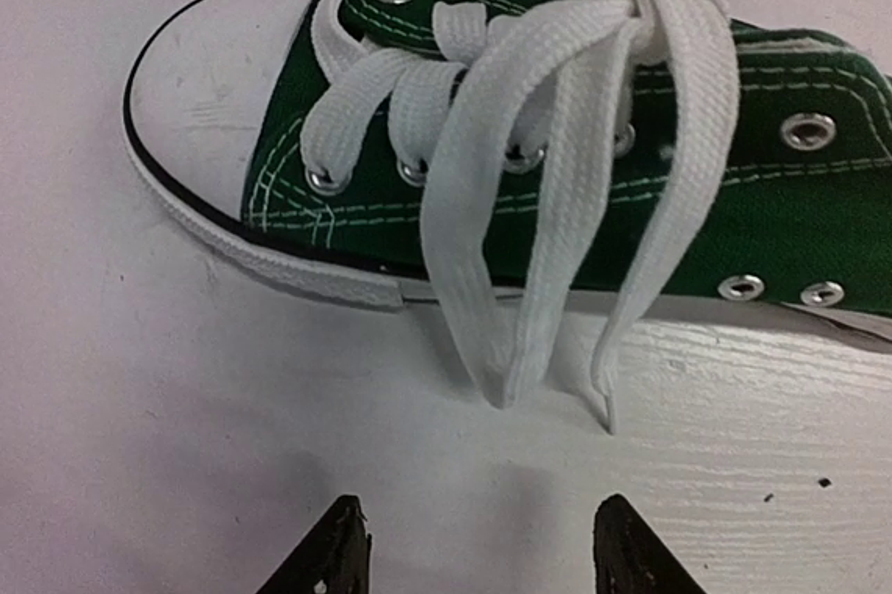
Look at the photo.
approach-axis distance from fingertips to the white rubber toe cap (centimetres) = 5.0
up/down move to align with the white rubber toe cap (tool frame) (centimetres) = up by 7.8
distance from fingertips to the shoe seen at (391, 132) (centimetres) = 7.4
